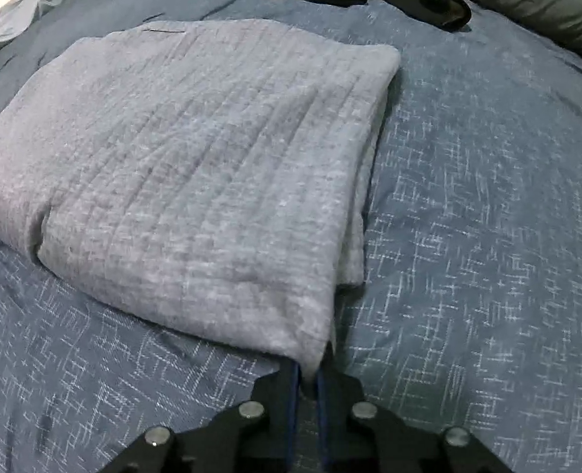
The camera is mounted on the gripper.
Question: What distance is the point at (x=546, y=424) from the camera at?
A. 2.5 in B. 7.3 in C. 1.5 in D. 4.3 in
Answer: D. 4.3 in

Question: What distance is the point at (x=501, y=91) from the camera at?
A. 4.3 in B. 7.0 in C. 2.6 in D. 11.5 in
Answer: D. 11.5 in

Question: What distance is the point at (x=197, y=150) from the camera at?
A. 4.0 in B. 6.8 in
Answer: B. 6.8 in

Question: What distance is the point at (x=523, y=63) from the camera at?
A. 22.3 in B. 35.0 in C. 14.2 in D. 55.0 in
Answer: C. 14.2 in

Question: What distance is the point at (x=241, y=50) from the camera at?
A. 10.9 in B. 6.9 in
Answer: A. 10.9 in

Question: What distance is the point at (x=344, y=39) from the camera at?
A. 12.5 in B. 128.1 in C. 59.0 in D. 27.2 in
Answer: A. 12.5 in

